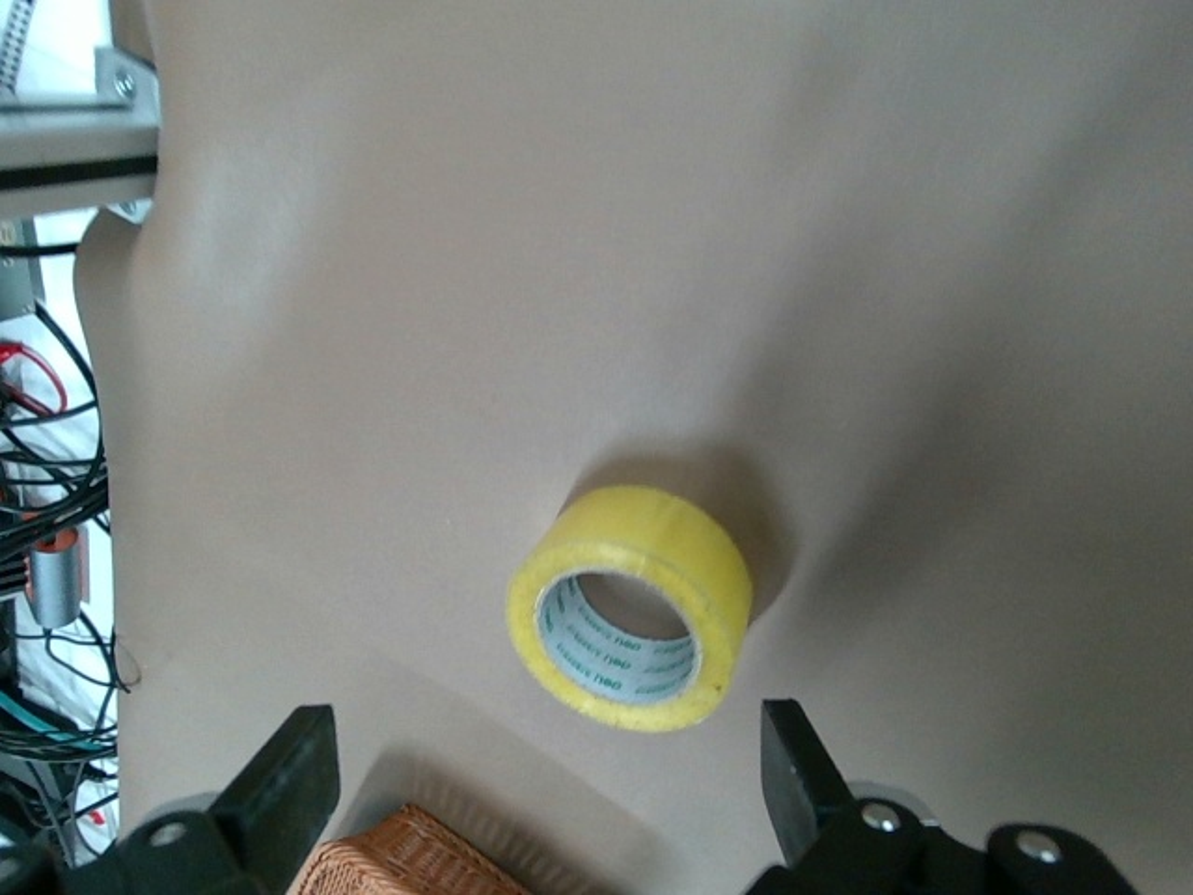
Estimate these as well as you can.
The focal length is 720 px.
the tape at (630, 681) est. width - 0.10 m
